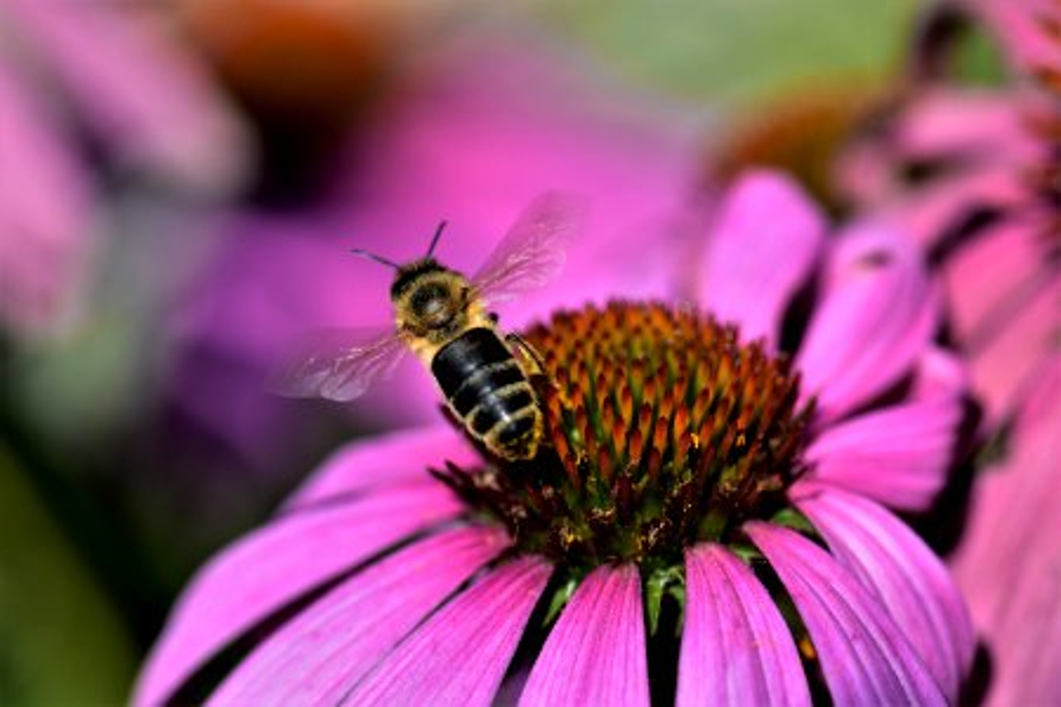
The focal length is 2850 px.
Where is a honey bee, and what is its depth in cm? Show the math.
Location: (453, 333)
Endpoints: (288, 394), (576, 232)
Size in pixels = sqrt((576 - 288)^2 + (394 - 232)^2) = 330 px
True size: about 2.0 cm
Distance from the camera = focal length * true size / size in pixels = 2850 * 2.0 / 330 = 17.3 cm
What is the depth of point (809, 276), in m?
0.193
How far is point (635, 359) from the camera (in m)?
0.172
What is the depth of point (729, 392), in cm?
16.8
